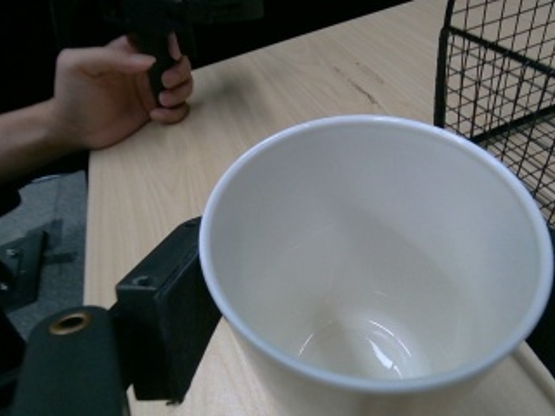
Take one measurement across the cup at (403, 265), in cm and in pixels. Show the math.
Actual size ≈ 5.9 cm
Opposite edges: (202, 265), (552, 265)
Size in pixels = 552 - 202 = 350 px
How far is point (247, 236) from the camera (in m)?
0.09
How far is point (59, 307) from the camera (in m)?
1.04
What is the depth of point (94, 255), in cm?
26.5
